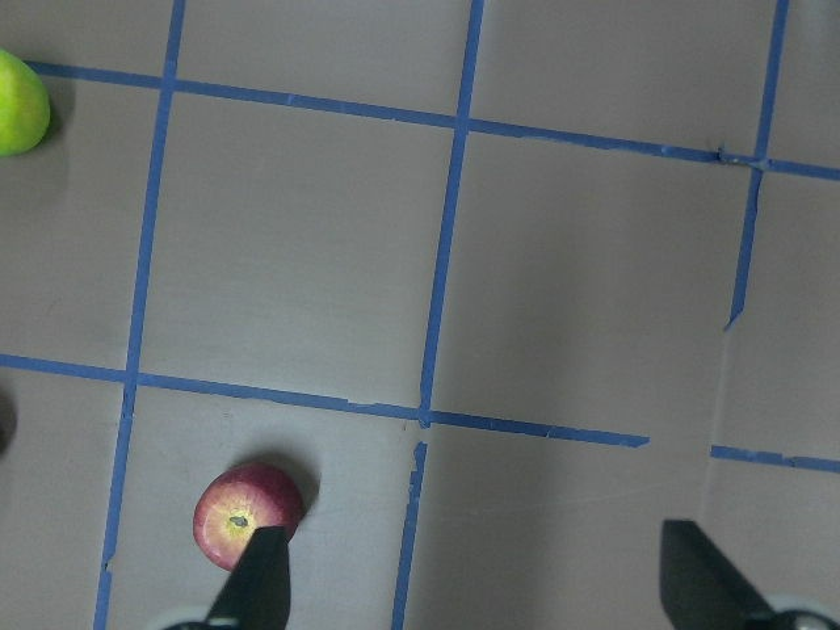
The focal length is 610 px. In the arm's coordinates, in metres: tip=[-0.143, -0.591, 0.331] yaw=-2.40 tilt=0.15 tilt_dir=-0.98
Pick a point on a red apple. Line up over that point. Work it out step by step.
Red apple: pixel (246, 516)
Going straight down, the gripper lands at: (433, 401)
Gap right in the picture: about -0.136 m
Gap up in the picture: about -0.073 m
Picture right, in the arm's axes = (cos(yaw), sin(yaw)) = (cos(-2.40), sin(-2.40)) = (-0.737, -0.675)
Picture up, in the arm's axes = (-sin(yaw), cos(yaw)) = (0.675, -0.737)
Move = gap right * picture right + gap up * picture up = -0.136 * (-0.737, -0.675) + (-0.073) * (0.675, -0.737) = (0.051, 0.146) m
Goal = tip + move = (-0.143, -0.591) + (0.051, 0.146) = (-0.092, -0.445) m
Distance to move = sqrt(0.051^2 + 0.146^2) = 0.155 m
Lined up to begin with (within 0.02 m)? 0.155 >= 0.02, so no
